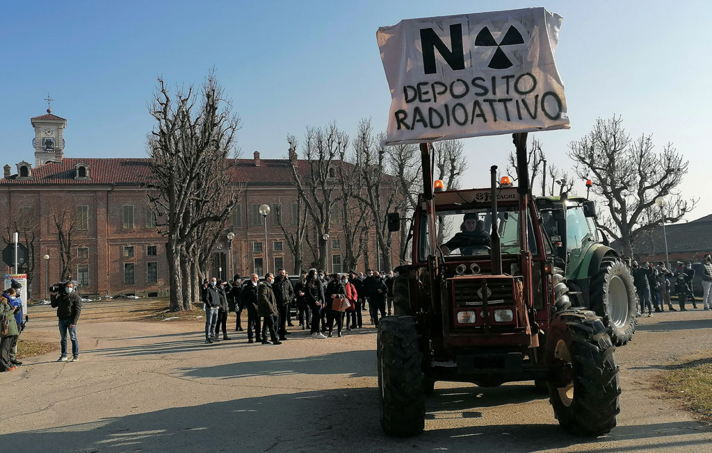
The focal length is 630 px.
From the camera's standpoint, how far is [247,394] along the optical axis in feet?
31.2

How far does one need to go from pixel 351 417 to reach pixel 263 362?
229 inches

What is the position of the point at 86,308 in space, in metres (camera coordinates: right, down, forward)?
(-19.23, 5.83, 45.00)

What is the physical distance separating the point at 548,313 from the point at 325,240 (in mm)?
31600

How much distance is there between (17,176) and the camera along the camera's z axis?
68.2m

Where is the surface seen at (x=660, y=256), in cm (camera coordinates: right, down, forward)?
(3410, 331, 7050)

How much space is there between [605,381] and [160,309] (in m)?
32.1

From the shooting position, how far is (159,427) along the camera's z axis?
24.3 feet

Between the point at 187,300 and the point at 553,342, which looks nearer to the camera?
the point at 553,342

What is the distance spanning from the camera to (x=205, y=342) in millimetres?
17719

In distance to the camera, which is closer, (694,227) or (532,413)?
(532,413)

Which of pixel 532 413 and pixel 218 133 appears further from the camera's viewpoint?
pixel 218 133

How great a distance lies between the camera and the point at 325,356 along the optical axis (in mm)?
13781

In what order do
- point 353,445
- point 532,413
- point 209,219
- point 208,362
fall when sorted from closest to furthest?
point 353,445 < point 532,413 < point 208,362 < point 209,219

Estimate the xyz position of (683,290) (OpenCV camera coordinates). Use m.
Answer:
(12.42, 2.41, 23.92)

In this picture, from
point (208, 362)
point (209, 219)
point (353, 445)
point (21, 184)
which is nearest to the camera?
point (353, 445)

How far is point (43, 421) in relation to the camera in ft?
26.3

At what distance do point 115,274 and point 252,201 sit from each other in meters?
17.0

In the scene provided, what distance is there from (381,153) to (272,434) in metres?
38.3

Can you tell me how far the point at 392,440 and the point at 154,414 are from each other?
3.54 m

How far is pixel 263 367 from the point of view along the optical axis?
12367 millimetres

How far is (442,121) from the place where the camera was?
23.3ft

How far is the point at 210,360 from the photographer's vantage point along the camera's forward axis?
13.7 meters
